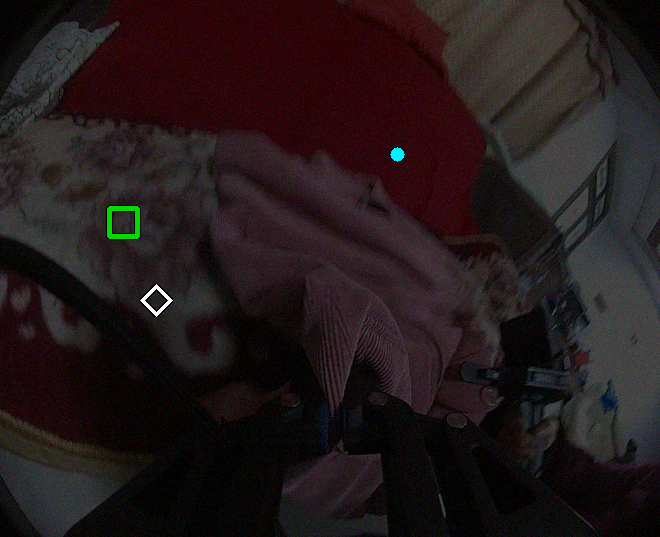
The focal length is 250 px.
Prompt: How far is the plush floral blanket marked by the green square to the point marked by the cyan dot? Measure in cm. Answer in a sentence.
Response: The distance is about 64.8 centimeters.

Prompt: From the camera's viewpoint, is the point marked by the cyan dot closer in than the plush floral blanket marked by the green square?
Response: no

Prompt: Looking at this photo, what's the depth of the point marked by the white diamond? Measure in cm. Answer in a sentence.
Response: The point marked by the white diamond sits about 14.6 centimeters away.

